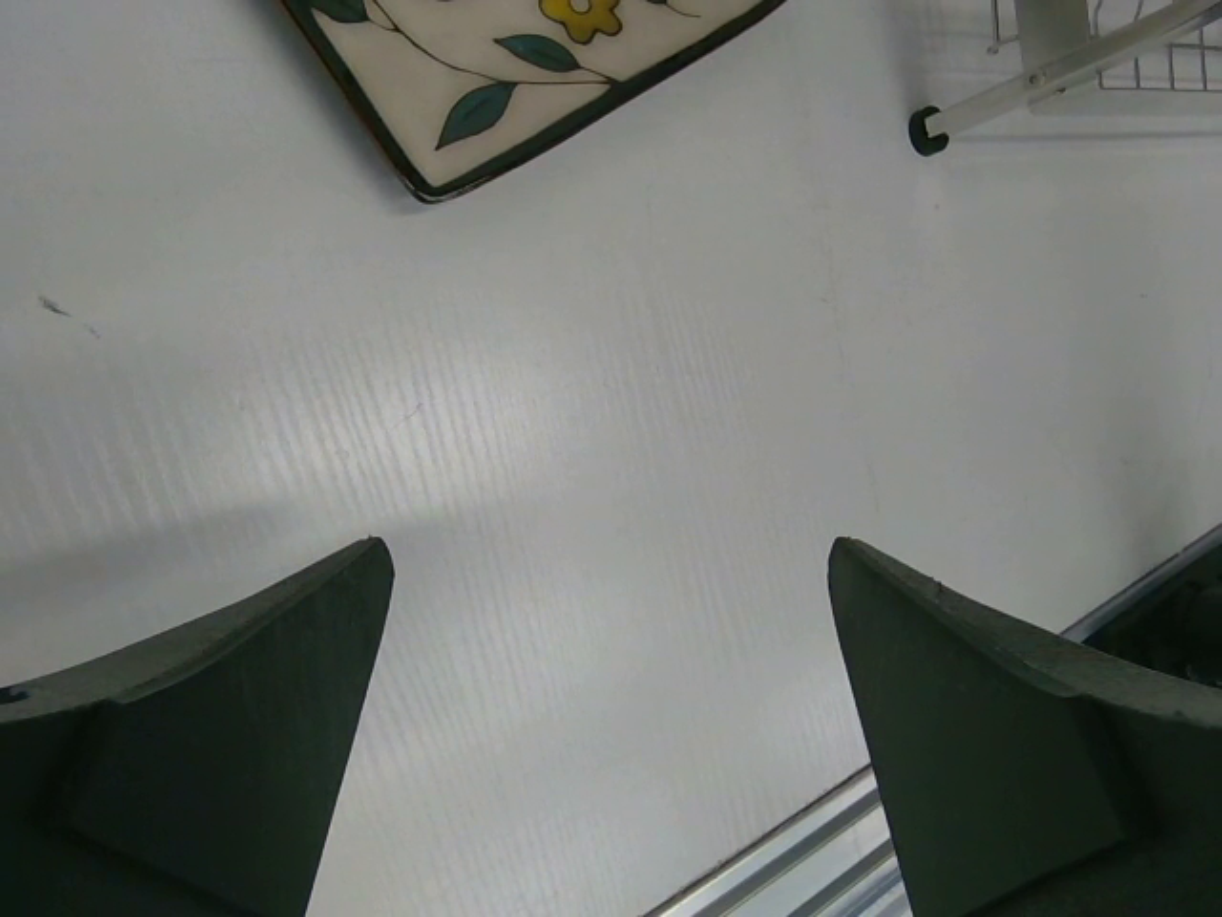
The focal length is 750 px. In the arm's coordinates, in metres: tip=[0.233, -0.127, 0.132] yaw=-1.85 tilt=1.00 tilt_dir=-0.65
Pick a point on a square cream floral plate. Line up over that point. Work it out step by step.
Square cream floral plate: pixel (468, 86)
Where the gripper would land: (436, 525)
Gap right in the image: about 0.006 m
Gap up in the image: about 0.146 m
Image right, in the arm's axes = (cos(yaw), sin(yaw)) = (cos(-1.85), sin(-1.85)) = (-0.276, -0.961)
Image up, in the arm's axes = (-sin(yaw), cos(yaw)) = (0.961, -0.276)
Move = gap right * image right + gap up * image up = 0.006 * (-0.276, -0.961) + 0.146 * (0.961, -0.276) = (0.139, -0.046) m
Goal = tip + move = (0.233, -0.127) + (0.139, -0.046) = (0.372, -0.173) m
Length of the move = sqrt(0.139^2 + (-0.046)^2) = 0.146 m
Lined up to begin with (within 0.02 m)? 0.146 >= 0.02, so no
